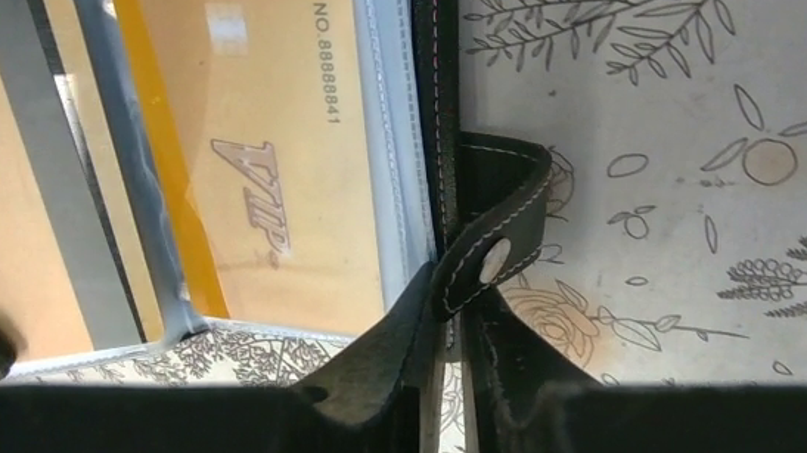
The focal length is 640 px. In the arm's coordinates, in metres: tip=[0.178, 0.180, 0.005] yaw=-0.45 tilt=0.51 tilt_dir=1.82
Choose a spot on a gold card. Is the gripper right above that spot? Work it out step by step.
Gold card: pixel (239, 39)
Going straight down, the gripper lands at: (458, 267)
Error right in the image ≈ -0.042 m
Error up in the image ≈ 0.055 m
Image right, in the arm's axes = (cos(yaw), sin(yaw)) = (cos(-0.45), sin(-0.45)) = (0.900, -0.435)
Image up, in the arm's axes = (-sin(yaw), cos(yaw)) = (0.435, 0.900)
Move = error right × image right + error up × image up = -0.042 × (0.900, -0.435) + 0.055 × (0.435, 0.900) = (-0.014, 0.068) m
Target = tip + move = (0.178, 0.180) + (-0.014, 0.068) = (0.164, 0.248) m
Length of the move = √((-0.014)² + 0.068²) = 0.069 m
Lined up (within 0.02 m)? 0.069 ≥ 0.02, so no
